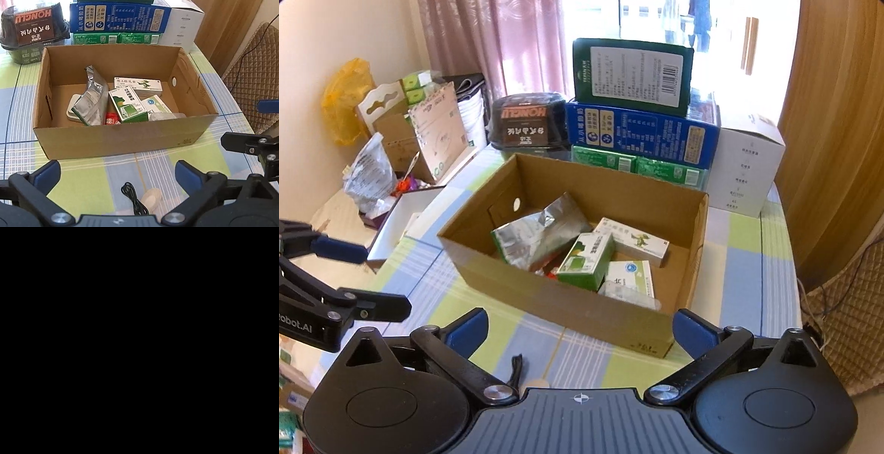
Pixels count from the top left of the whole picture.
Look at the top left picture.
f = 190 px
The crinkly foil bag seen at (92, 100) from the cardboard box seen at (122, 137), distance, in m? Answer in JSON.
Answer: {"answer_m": 0.084}
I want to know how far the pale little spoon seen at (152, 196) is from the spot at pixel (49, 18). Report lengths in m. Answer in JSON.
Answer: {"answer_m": 0.454}
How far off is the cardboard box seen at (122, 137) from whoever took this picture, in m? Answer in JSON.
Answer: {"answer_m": 0.313}
